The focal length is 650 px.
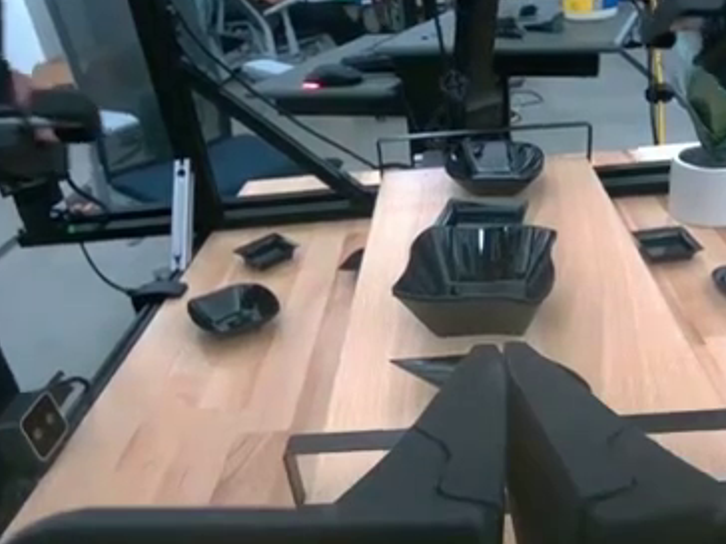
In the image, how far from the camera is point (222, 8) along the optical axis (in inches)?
192.31

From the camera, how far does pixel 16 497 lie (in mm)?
535

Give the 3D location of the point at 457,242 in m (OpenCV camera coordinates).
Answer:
(0.060, -0.019, 0.402)

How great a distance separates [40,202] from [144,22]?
30.9cm

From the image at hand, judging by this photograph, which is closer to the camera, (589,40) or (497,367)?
(497,367)

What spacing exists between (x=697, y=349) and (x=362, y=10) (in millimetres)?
4469

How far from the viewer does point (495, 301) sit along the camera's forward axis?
343 millimetres

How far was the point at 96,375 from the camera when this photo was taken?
66.4cm

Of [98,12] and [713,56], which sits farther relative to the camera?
[98,12]

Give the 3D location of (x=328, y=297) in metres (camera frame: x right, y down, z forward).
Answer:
(-0.036, 0.029, 0.729)

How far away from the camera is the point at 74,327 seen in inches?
93.61

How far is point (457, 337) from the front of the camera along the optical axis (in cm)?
36.7

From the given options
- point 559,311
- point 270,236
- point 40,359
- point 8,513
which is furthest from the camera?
point 40,359

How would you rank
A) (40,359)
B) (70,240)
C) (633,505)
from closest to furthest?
(633,505) < (70,240) < (40,359)

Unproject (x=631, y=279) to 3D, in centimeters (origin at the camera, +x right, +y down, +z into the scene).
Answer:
(17.4, 0.5, 40.1)

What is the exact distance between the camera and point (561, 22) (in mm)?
1195

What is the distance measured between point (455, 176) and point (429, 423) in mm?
498

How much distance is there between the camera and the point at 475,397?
0.08 metres

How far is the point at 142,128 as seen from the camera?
2.15 meters

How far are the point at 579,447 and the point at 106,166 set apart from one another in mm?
2232

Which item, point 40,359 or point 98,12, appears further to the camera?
point 40,359

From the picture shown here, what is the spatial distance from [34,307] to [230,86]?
6.661ft

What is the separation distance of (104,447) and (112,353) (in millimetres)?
146
